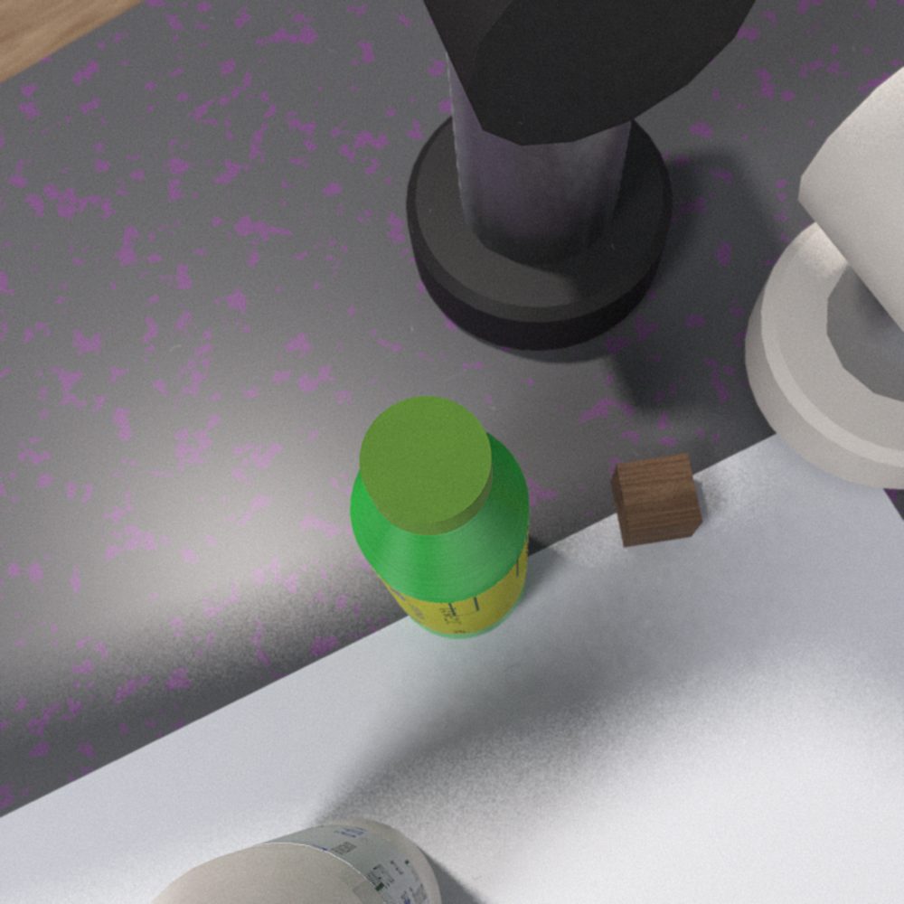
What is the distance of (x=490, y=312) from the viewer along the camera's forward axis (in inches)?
14.68

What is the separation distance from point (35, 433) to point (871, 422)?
305 millimetres

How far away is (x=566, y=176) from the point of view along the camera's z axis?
1.045ft

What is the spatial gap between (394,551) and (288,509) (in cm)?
13.5

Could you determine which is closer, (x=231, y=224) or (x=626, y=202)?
(x=626, y=202)

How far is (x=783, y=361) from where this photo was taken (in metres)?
0.357

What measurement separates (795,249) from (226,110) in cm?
23.8

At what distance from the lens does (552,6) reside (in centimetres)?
22.4

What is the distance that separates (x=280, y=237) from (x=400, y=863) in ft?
0.801

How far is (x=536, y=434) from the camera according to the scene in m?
0.392

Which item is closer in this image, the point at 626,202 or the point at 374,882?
the point at 374,882

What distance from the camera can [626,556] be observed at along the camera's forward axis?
0.376 meters

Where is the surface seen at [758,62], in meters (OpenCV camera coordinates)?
(0.126, -0.160, 0.431)

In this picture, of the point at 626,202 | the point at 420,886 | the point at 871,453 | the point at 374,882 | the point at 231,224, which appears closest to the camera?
the point at 374,882

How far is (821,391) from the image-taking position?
353mm

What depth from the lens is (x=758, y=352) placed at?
0.371m

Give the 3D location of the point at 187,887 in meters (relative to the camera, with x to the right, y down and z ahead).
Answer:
(-0.054, 0.089, 0.214)
